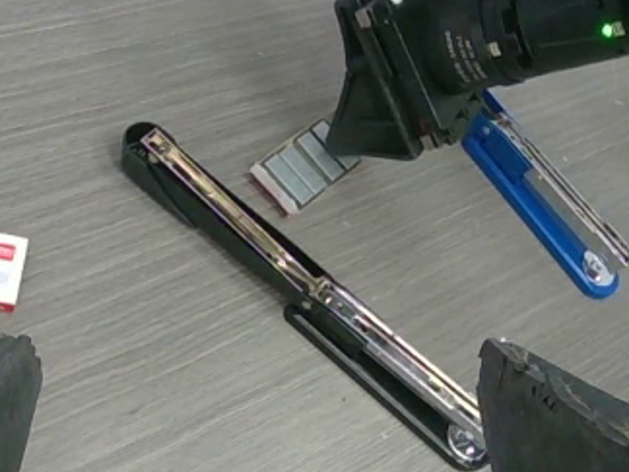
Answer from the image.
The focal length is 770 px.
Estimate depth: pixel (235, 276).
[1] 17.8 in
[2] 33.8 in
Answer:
[1]
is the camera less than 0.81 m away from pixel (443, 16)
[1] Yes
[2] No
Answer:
[1]
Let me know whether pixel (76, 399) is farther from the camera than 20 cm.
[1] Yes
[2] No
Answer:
[1]
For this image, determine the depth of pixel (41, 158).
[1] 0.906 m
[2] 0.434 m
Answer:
[2]
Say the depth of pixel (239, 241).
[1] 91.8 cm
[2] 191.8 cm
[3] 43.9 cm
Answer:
[3]
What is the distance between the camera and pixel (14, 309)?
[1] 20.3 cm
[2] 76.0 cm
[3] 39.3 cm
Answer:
[3]
